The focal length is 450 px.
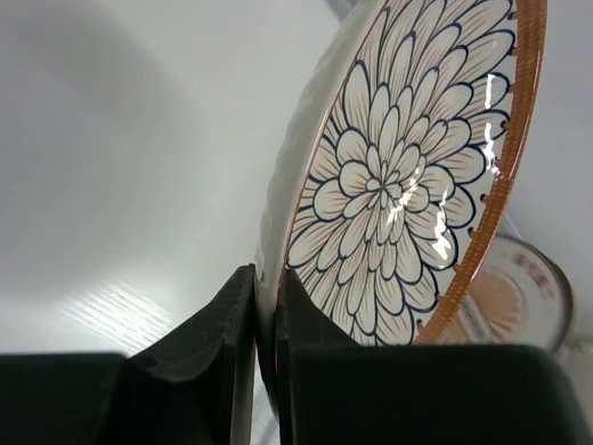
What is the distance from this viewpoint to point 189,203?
0.41 metres

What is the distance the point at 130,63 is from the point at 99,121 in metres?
0.06

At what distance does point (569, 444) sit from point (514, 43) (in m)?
0.20

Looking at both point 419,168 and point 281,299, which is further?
point 419,168

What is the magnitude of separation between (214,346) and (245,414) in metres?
0.02

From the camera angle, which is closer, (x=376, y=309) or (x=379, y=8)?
(x=379, y=8)

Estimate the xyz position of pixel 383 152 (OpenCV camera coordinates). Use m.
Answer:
(0.035, -0.028, 0.182)

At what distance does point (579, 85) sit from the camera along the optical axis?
0.57 m

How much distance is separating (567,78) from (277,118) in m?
0.38

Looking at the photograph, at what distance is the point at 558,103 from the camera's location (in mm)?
606

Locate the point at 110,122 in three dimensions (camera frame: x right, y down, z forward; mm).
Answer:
(-157, -84, 370)

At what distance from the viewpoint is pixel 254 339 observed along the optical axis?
115 mm

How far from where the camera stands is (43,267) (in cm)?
33.6

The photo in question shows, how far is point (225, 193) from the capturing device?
17.40 inches

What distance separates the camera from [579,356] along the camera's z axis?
107.2 centimetres

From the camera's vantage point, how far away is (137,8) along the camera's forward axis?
387mm

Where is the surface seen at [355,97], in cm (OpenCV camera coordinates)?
(2.0, -4.4, 15.6)

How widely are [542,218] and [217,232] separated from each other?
650 millimetres

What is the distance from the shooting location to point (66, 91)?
13.72 inches

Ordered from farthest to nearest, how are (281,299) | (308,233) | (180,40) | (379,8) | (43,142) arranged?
(180,40)
(43,142)
(308,233)
(379,8)
(281,299)

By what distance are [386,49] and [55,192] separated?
29.0 centimetres

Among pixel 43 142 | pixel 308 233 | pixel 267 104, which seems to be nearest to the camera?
pixel 308 233
